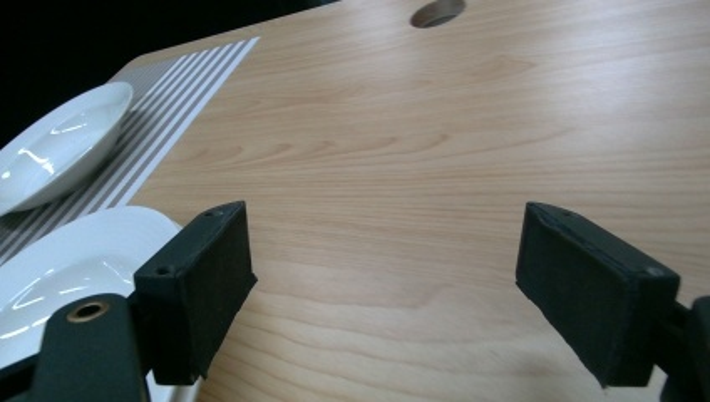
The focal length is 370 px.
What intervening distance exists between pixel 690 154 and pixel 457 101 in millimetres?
120

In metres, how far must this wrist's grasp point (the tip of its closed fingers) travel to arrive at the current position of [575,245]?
0.05

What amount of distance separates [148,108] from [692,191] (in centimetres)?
50.0

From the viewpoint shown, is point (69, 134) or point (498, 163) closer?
point (498, 163)

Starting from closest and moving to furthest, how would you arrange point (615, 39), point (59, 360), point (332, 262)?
point (59, 360)
point (332, 262)
point (615, 39)

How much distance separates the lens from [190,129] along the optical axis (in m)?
0.36

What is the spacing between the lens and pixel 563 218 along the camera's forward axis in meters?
0.08

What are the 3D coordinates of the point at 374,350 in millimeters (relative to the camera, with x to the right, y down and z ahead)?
(8, 64, 155)

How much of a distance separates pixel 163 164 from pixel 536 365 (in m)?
0.33

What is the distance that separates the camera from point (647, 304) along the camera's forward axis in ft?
0.20

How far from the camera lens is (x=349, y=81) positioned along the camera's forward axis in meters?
0.30

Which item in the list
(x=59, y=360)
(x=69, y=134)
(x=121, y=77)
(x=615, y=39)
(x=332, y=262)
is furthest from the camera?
(x=121, y=77)

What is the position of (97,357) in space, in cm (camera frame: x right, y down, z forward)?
(-3.7, 2.3, 5.3)

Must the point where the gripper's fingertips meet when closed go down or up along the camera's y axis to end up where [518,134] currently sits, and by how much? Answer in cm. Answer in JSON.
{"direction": "up", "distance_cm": 4.3}

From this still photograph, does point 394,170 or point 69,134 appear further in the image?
point 69,134

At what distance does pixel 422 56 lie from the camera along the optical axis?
285mm

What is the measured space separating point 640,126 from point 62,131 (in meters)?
0.56

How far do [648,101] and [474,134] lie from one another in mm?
84

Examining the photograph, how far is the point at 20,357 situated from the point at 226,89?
0.28 m

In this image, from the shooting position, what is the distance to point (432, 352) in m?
0.15

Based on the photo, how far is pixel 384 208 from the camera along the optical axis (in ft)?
0.66

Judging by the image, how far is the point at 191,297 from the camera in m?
0.07

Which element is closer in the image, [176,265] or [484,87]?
[176,265]

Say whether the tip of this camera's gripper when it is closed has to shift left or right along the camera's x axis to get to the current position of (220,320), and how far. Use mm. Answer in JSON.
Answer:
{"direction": "left", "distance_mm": 38}

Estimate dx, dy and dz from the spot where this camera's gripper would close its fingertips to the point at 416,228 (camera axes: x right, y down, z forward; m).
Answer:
(0.023, 0.008, 0.074)

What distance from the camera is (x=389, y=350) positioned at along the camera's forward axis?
15.3cm

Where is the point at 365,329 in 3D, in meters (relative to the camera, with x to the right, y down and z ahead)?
(0.005, 0.057, 0.163)
